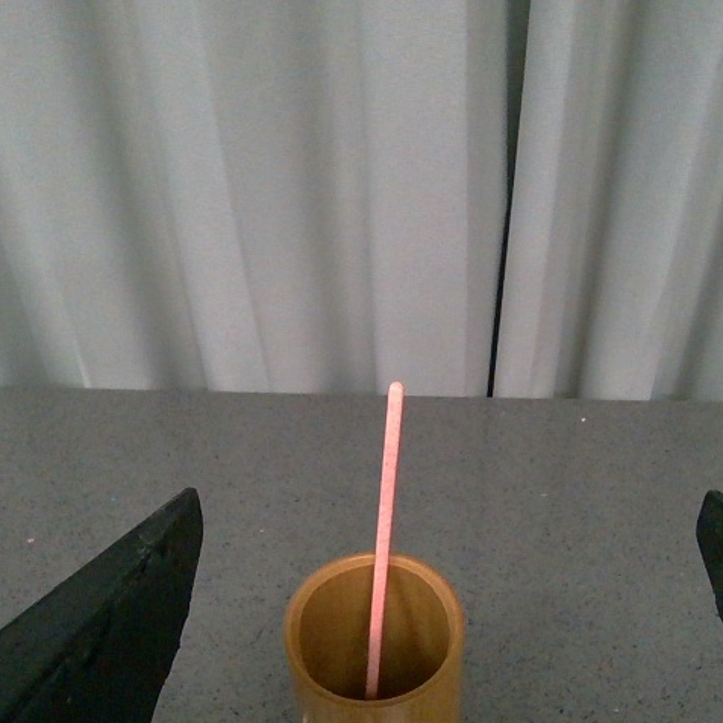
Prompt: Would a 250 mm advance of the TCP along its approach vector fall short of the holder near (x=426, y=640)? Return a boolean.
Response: false

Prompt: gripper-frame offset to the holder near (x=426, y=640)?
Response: right: 10 mm, down: 193 mm, forward: 114 mm

